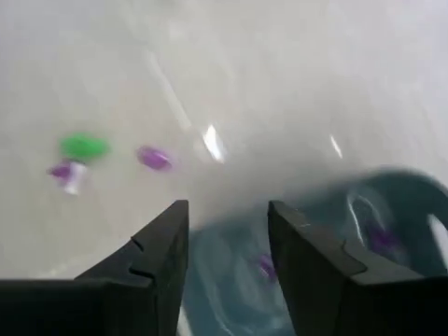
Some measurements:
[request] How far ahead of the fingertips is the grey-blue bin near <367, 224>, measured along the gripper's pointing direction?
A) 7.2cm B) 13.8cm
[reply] A
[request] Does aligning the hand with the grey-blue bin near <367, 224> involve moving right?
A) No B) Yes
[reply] B
